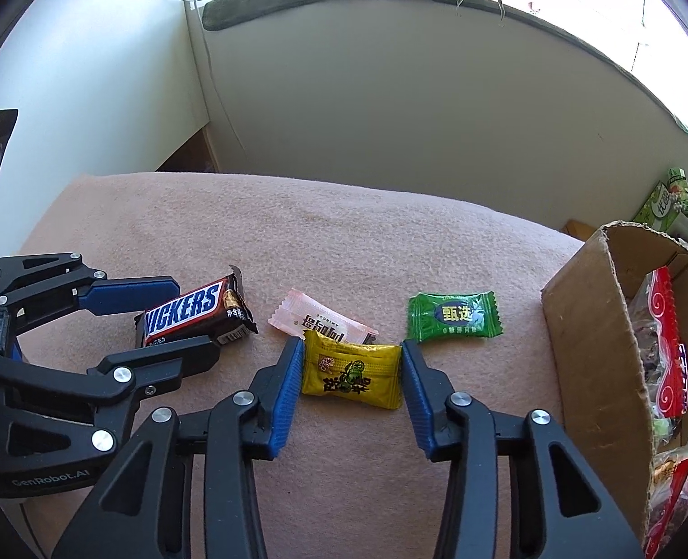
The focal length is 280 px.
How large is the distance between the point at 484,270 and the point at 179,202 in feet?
0.719

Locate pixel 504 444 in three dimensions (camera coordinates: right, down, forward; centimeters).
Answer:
(4.7, 4.9, 6.2)

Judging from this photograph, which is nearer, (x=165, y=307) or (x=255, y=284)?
(x=165, y=307)

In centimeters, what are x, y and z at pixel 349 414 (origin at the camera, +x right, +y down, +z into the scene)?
(0.2, 5.7, 10.8)

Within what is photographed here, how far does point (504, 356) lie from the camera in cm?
11.6

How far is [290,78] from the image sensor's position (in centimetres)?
44.2

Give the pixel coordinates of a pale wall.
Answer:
(392, 108)

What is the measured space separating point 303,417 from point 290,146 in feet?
1.993

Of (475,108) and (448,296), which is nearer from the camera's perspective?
(448,296)

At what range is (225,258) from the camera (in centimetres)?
15.4

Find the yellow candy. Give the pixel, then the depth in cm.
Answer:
(351, 374), 11.0 cm

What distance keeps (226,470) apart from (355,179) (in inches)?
25.31

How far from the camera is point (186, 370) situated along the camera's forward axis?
9.9 centimetres

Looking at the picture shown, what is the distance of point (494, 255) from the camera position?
0.149m

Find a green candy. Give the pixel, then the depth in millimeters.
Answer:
(455, 315), 124 millimeters

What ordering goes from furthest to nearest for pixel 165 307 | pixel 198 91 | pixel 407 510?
1. pixel 198 91
2. pixel 165 307
3. pixel 407 510

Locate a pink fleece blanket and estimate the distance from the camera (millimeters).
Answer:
[301,225], 167 millimeters

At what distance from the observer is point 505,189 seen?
0.542 metres

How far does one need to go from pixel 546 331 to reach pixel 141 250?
0.856ft

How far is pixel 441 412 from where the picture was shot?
0.235ft

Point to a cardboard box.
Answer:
(586, 351)

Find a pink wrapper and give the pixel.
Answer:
(319, 322)

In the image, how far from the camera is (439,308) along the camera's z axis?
0.127 metres
